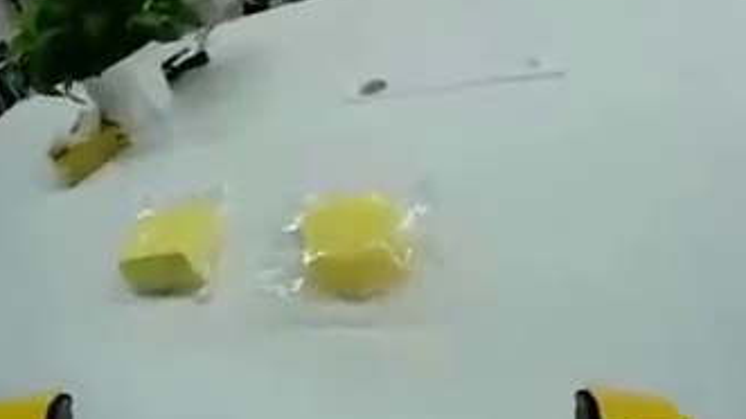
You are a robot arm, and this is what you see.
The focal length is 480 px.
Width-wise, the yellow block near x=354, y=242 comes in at 7.9 centimetres.
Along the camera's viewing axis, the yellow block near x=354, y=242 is 35.0 centimetres out.
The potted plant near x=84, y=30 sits 66.5 centimetres from the camera.
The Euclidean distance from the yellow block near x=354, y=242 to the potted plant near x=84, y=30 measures 59.1 centimetres.
